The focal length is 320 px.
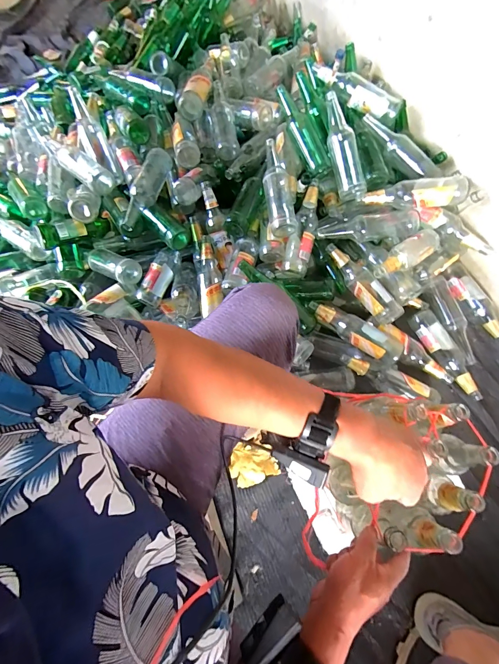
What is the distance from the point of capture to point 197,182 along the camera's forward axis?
900mm

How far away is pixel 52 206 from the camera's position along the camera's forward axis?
0.905 metres

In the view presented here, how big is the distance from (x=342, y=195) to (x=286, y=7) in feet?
3.580

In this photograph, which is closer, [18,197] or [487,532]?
[487,532]

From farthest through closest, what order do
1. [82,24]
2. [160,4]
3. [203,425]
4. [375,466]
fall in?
[82,24] > [160,4] > [203,425] > [375,466]

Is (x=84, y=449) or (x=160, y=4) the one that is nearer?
(x=84, y=449)

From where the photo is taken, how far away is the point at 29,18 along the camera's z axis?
4.487 ft

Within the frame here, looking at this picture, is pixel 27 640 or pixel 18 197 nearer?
pixel 27 640

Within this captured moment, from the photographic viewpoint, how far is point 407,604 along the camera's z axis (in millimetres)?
740

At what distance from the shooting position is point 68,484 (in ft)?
0.681

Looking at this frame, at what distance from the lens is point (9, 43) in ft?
4.497

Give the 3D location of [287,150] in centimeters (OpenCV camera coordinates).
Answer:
(10.9, -52.4, 93.6)

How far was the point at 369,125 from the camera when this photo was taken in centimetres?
88.0

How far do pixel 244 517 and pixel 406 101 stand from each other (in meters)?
1.238

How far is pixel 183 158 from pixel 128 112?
0.196 metres

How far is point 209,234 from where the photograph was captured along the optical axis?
2.956ft

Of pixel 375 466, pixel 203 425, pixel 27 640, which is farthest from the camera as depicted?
pixel 203 425

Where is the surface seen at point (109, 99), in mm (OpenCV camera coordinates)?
(-446, -740, 1030)

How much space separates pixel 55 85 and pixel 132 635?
5.241 feet

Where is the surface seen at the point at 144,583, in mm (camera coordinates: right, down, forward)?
(-79, 189, 243)

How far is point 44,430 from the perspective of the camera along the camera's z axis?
22.3 centimetres

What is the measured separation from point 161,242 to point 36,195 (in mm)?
392

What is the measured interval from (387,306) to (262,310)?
57.4 cm
